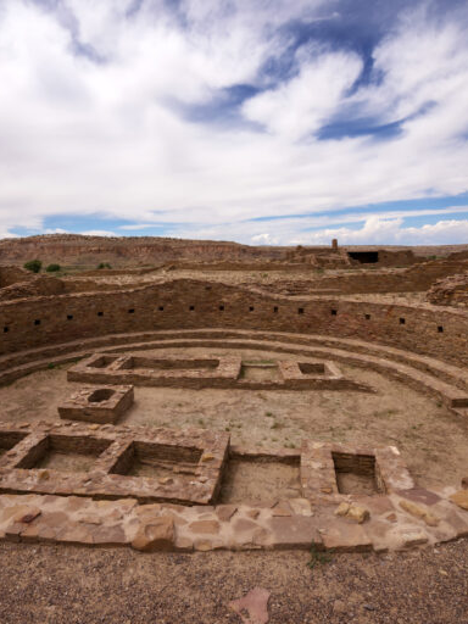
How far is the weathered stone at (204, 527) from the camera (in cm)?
404.1
